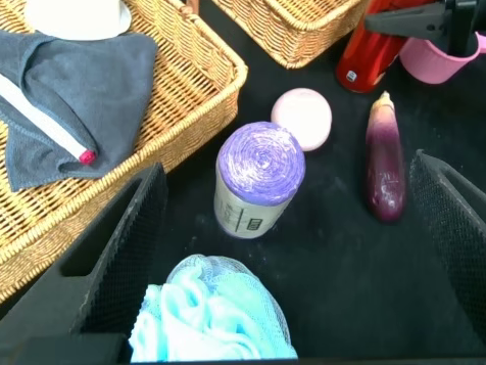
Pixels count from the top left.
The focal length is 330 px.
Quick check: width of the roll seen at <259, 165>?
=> about 5.9 centimeters
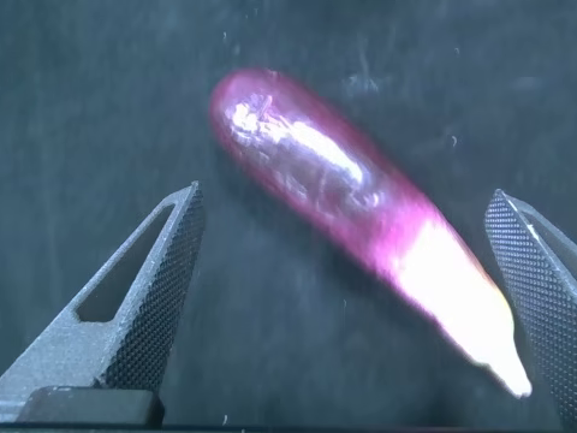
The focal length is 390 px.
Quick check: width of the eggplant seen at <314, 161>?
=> about 3.5 centimeters
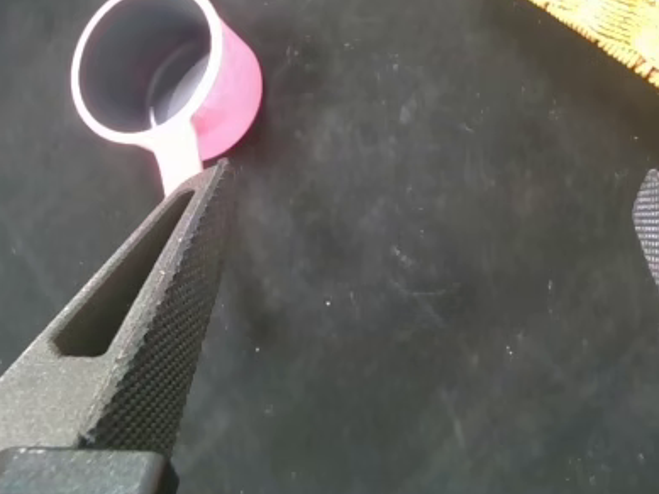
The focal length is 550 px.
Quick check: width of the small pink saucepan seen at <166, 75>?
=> about 9.7 centimeters
